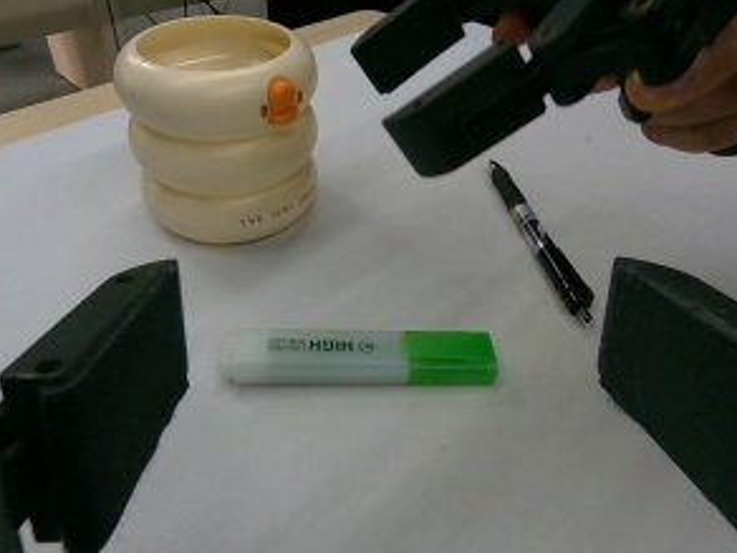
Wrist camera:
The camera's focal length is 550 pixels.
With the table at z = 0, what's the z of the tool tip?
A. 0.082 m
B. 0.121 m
B
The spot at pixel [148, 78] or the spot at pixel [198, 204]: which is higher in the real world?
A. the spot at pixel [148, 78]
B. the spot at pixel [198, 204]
A
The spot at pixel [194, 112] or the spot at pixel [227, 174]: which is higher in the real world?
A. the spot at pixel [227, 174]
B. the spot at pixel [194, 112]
B
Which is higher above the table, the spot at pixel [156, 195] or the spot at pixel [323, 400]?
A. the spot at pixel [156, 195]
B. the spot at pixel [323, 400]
A
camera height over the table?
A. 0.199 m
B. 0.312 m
A
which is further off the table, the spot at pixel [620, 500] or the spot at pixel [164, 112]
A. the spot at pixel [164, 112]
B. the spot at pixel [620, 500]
A
